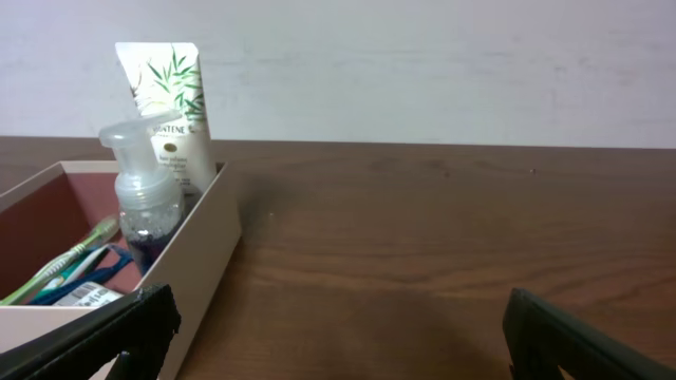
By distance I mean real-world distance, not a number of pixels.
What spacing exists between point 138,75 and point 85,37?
43.7cm

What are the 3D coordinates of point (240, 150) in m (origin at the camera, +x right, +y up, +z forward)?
(-0.168, 0.068, 0.608)

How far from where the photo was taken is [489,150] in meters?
0.585

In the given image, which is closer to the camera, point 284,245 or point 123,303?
point 123,303

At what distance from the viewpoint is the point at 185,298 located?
0.262m

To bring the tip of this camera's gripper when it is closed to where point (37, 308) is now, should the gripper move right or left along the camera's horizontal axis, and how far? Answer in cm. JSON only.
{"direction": "left", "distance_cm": 16.4}

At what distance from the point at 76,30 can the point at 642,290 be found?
0.842 meters

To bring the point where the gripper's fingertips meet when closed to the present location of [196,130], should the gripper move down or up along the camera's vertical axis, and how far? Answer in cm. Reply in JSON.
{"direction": "up", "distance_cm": 8.3}

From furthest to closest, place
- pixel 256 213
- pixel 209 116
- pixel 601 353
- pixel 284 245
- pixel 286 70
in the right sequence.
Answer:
1. pixel 209 116
2. pixel 286 70
3. pixel 256 213
4. pixel 284 245
5. pixel 601 353

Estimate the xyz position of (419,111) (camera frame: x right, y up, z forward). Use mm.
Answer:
(143, 130, 575)

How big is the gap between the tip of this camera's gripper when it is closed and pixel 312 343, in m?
0.204

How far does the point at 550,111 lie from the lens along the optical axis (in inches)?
22.05

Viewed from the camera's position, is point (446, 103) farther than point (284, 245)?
Yes

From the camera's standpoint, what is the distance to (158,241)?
0.863ft

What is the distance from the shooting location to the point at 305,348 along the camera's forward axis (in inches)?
10.70

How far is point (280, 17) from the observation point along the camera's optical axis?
0.522 metres

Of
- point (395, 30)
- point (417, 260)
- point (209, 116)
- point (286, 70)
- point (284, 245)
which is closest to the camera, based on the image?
point (417, 260)

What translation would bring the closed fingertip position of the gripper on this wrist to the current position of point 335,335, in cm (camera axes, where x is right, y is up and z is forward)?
(0.1, -8.6, 18.8)

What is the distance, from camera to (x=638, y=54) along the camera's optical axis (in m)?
0.506

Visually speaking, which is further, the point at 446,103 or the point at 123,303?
the point at 446,103

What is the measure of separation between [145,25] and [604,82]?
29.00 inches

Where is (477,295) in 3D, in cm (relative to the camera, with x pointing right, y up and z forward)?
(13.1, -9.8, 31.3)

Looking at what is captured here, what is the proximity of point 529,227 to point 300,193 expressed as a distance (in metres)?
0.288

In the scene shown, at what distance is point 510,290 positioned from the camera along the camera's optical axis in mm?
317

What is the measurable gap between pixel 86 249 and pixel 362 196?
316 millimetres

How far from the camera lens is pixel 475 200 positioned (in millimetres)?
451

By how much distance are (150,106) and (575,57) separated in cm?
58.1
